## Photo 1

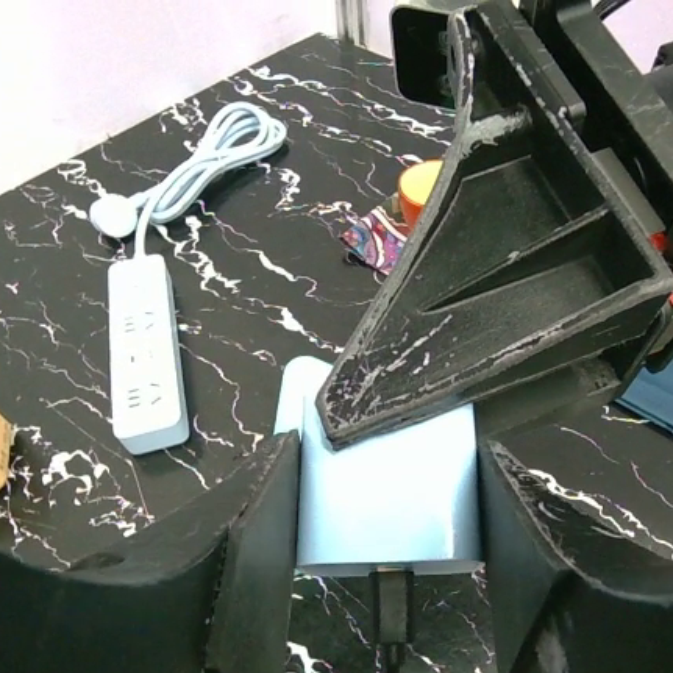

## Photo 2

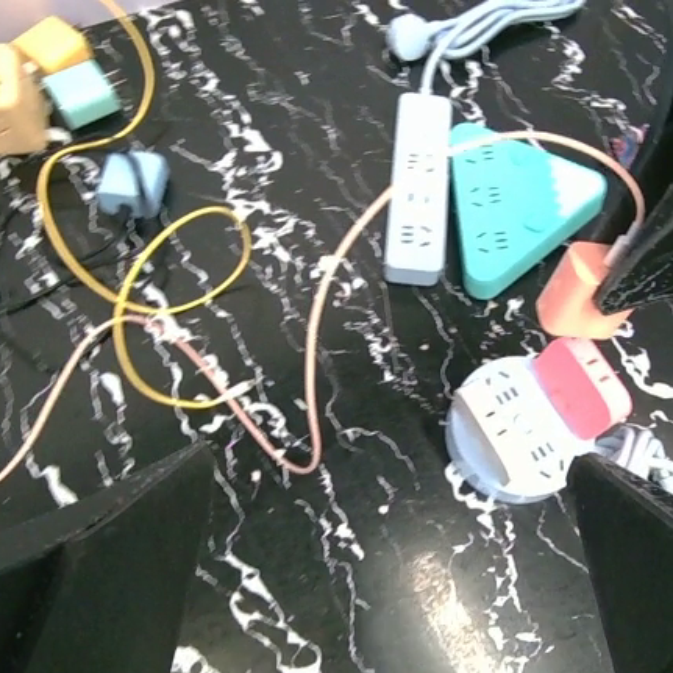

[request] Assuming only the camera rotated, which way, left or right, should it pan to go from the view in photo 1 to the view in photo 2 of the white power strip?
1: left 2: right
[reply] 1
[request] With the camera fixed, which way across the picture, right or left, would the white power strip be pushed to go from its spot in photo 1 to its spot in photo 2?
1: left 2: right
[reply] 2
